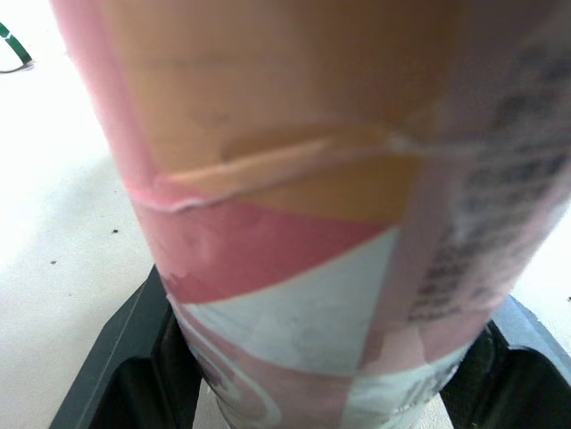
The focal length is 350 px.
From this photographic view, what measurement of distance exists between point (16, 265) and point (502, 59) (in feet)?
0.479

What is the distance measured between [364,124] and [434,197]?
0.040ft

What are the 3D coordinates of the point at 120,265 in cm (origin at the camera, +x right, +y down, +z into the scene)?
(-5.7, 1.8, 11.9)

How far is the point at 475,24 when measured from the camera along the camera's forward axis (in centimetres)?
3.1

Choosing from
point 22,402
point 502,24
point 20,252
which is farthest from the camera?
point 20,252

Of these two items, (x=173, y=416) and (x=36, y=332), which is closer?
(x=173, y=416)

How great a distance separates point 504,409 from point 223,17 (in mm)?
75

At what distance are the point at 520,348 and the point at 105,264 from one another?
4.67 inches

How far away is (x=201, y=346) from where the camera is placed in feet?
0.197

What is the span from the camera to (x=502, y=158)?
0.039m

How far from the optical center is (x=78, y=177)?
0.505ft

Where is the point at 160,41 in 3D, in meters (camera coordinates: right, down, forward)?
(-0.013, -0.017, 0.035)

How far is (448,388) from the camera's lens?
70 millimetres

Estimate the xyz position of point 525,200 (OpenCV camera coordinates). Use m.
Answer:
(0.030, -0.002, 0.043)

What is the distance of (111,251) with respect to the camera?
4.88 inches

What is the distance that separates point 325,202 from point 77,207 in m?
0.133

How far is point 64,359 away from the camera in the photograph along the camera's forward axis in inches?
3.76

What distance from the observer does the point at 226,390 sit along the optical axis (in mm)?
63

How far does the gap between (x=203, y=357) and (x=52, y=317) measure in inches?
2.80

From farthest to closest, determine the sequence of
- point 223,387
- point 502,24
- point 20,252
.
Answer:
point 20,252 > point 223,387 > point 502,24

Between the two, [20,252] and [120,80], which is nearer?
[120,80]

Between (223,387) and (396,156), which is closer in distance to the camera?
(396,156)

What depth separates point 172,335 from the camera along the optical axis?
6.4 cm
